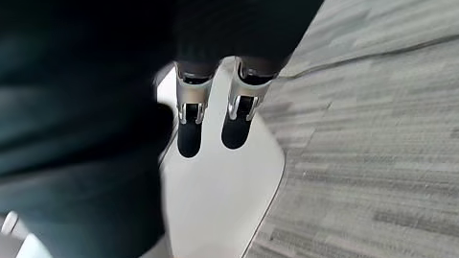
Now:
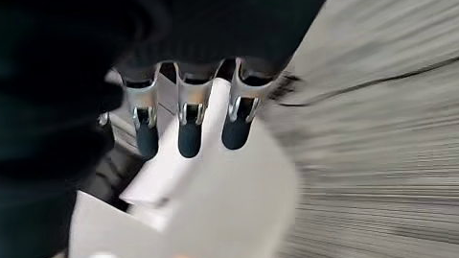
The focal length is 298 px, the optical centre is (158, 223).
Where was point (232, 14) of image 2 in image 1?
on the gripper
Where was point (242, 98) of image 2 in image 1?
on the gripper
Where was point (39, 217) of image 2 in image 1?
on the gripper
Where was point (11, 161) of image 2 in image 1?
on the gripper
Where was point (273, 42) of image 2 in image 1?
on the gripper
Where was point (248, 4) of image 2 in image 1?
on the gripper
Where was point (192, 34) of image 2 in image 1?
on the gripper
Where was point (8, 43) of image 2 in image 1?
on the gripper
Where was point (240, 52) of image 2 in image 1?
on the gripper
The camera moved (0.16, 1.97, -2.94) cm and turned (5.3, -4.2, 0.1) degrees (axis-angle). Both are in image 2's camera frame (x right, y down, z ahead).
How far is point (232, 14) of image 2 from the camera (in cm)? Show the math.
In image 1: it moves with the camera, so can't triangulate
Estimated depth ≈ 6.4 cm
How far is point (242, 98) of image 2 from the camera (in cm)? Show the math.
In image 1: it moves with the camera, so can't triangulate
Estimated depth ≈ 15.2 cm
